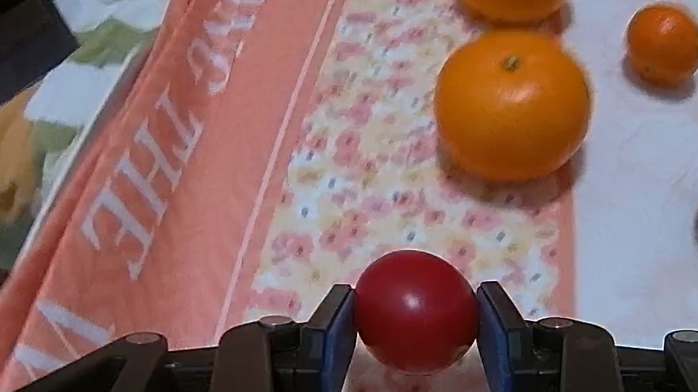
For this image, determine the depth of the small orange at <510, 106>. -> Approximately 201 mm.
Tell me how wide the small orange at <510, 106> is. -> Close to 56 mm.
Find the depth of the red tomato at <416, 308>. -> 136 mm.
What's the minimum gripper opening that fits around the red tomato at <416, 308>? -> It's about 30 mm across.
